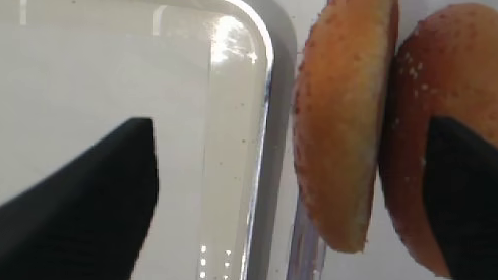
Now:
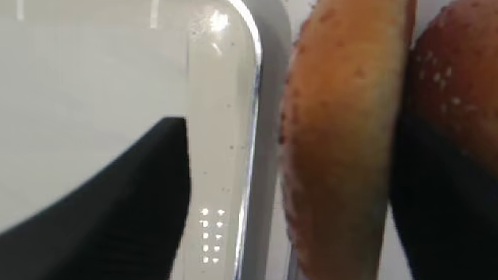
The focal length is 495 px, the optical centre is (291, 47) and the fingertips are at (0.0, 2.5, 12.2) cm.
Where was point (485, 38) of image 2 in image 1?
[446, 40]
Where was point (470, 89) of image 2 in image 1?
[434, 77]
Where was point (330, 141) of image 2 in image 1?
[334, 106]
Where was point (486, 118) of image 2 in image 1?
[445, 97]
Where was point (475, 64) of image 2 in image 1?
[438, 59]
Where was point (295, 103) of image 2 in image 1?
[307, 81]
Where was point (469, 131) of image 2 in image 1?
[433, 108]
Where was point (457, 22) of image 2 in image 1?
[428, 30]
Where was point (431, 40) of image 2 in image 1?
[409, 45]
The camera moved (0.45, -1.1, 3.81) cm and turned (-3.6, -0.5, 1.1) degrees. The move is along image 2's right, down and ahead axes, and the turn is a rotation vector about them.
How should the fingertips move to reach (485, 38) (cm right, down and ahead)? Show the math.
Same point in image 1: (446, 40)
Lens distortion: small
With the camera's turn undone = (446, 40) rotated by (3.6, 0.5, -1.1) degrees = (451, 6)
Shift in x = 451 - 485 = -34 px
Pixels from centre = 451 - 291 = 160 px
Depth = (focal length * move right - pixels from centre * move ahead) / shift = (495 * 0.45 - 160 * 3.81) / (-34) = (222.75 - 609.6) / (-34) = -386.85 / (-34) = 11.4 cm
Right of the camera = (x - centre x) * depth / focal length = (485 - 291) * 11.4 / 495 = 4.5 cm
Down from the camera = (y - centre y) * depth / focal length = (38 - 47) * 11.4 / 495 = -0.2 cm
From the fingertips = (right, down, depth) - fingertips = (4.5, -0.2, 11.4) - (0.0, 2.5, 12.2) = (4.5, -2.7, -0.8) cm
Between the fingers? no
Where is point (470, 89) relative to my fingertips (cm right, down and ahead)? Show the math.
Same point in image 1: (434, 77)
Lens distortion: small
With the camera's turn undone = (434, 77) rotated by (3.6, 0.5, -1.1) degrees = (439, 43)
Shift in y = 43 - 89 = -46 px
Pixels from centre = 43 - 47 = -4 px
Depth = (focal length * move down - pixels from centre * move ahead) / shift = (495 * (-1.1) - (-4) * 3.81) / (-46) = (-544.5 - (-15.24)) / (-46) = -529.26 / (-46) = 11.5 cm
Right of the camera = (x - centre x) * depth / focal length = (470 - 291) * 11.5 / 495 = 4.2 cm
Down from the camera = (y - centre y) * depth / focal length = (89 - 47) * 11.5 / 495 = 1.0 cm
From the fingertips = (right, down, depth) - fingertips = (4.2, 1.0, 11.5) - (0.0, 2.5, 12.2) = (4.2, -1.5, -0.7) cm
Between the fingers? maybe
